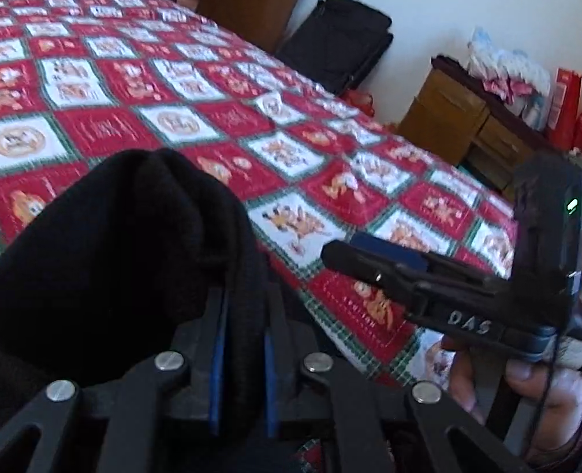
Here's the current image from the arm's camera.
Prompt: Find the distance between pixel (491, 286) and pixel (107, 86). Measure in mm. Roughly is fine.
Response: approximately 472 millimeters

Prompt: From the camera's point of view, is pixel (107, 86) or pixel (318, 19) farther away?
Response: pixel (318, 19)

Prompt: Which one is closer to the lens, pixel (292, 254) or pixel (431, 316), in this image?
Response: pixel (431, 316)

